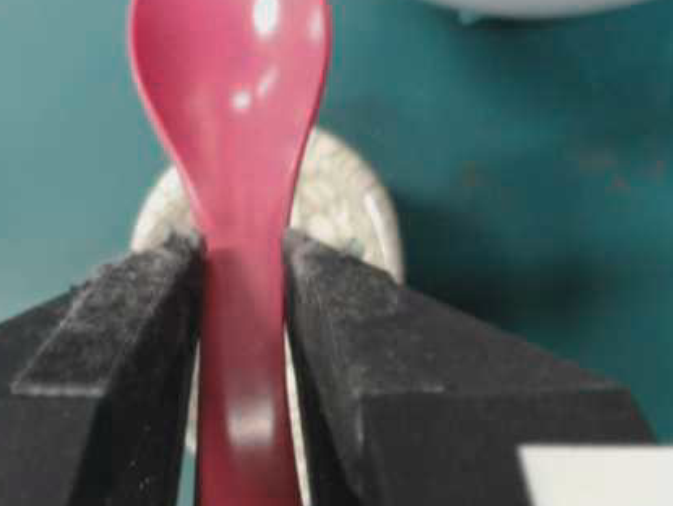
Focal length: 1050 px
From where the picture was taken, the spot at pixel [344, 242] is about 23.7 cm away.
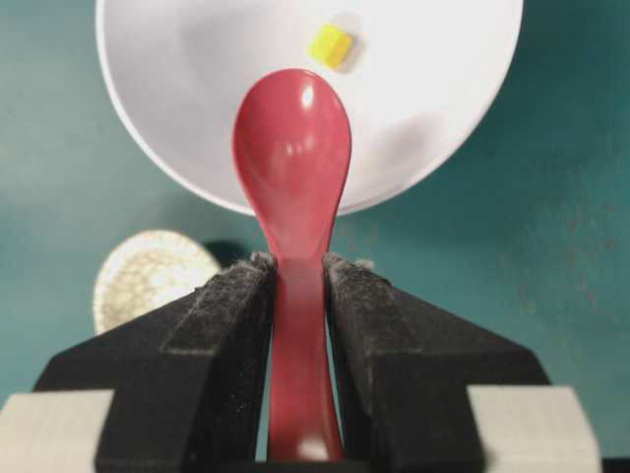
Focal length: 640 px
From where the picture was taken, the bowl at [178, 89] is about 25.8 cm away.
